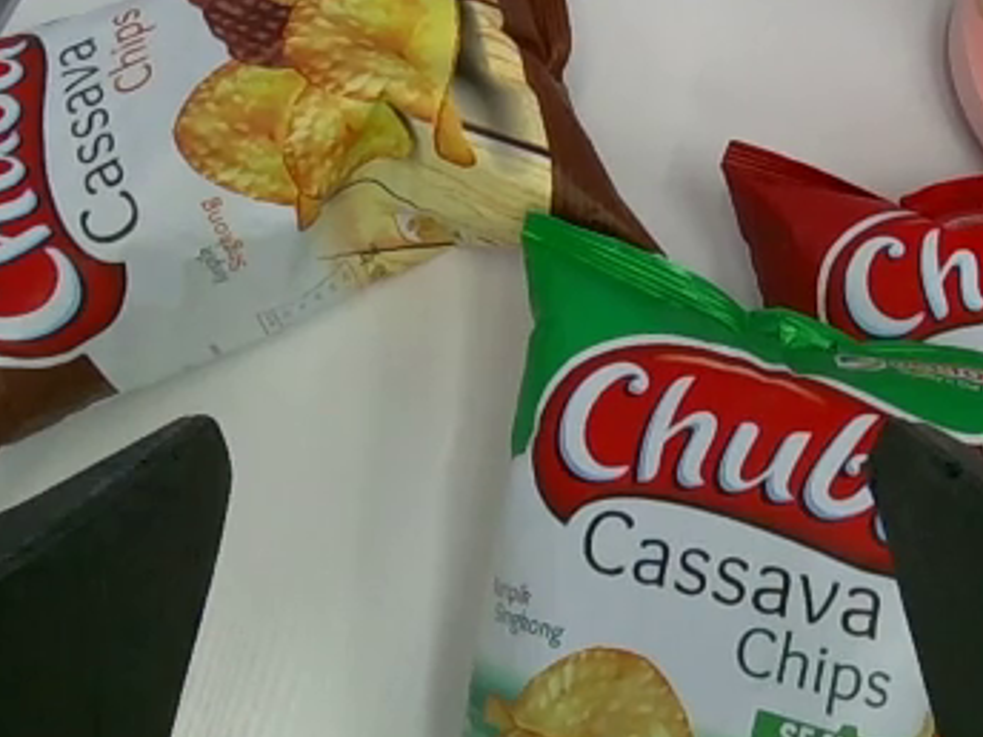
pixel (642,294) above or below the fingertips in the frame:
Above.
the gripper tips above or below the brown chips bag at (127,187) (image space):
Below.
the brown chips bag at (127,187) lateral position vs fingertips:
13.8 cm to the left.
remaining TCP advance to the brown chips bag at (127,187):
17.0 cm.
